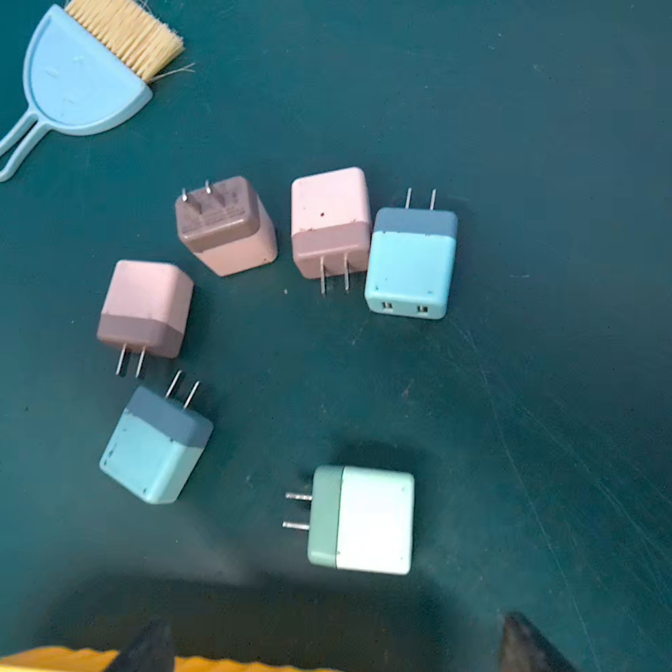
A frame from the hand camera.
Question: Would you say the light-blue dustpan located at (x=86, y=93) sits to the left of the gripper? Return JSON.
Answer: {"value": true}

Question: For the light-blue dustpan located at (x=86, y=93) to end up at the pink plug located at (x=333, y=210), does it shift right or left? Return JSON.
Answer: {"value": "right"}

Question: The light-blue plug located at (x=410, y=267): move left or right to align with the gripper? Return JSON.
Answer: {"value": "left"}

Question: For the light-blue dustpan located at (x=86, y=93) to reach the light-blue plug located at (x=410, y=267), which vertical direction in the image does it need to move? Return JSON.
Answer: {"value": "down"}

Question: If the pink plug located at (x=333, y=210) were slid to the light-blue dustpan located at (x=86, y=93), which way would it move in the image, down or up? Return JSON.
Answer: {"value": "up"}

